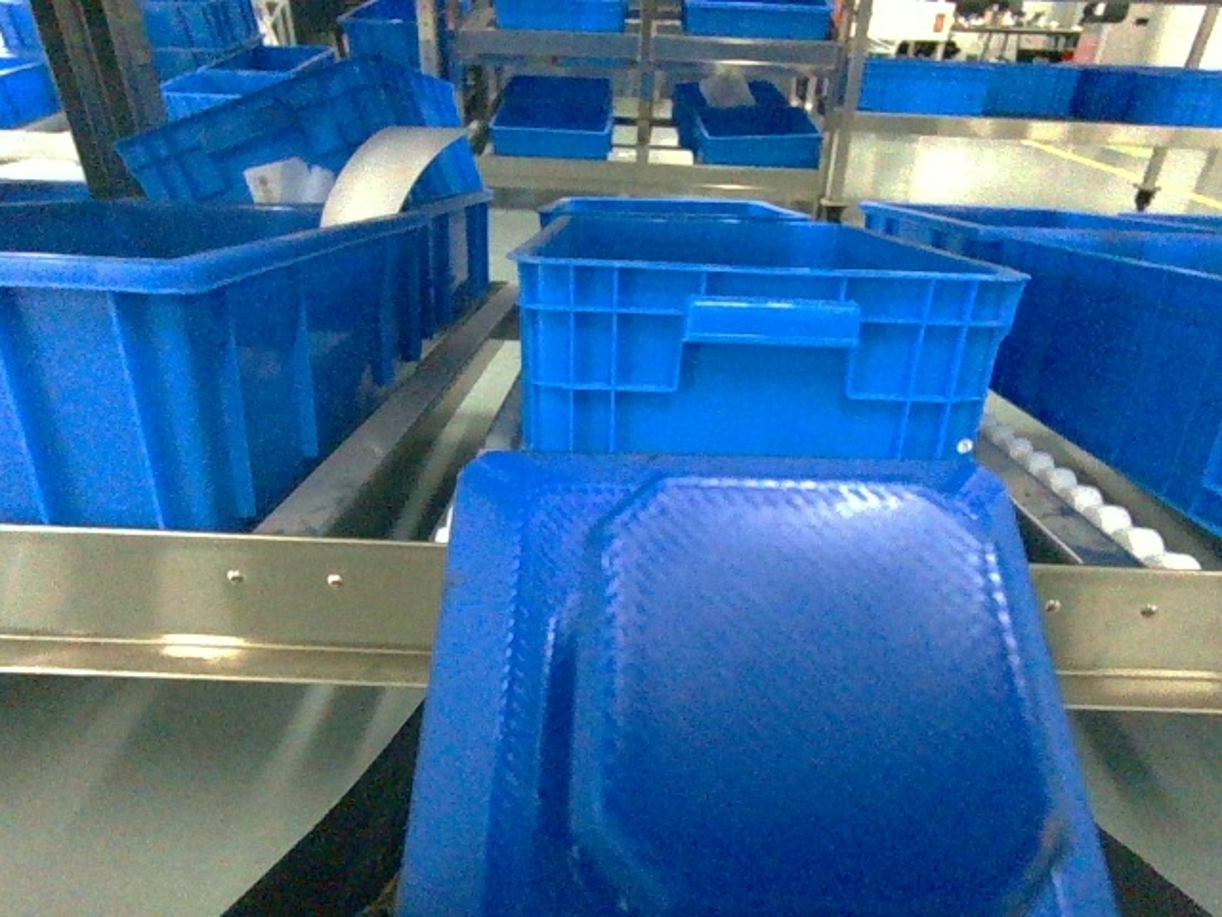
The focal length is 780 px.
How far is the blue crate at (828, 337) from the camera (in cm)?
48.5
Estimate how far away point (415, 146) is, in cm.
78.9
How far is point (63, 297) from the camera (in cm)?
37.4
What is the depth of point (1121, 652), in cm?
47.0
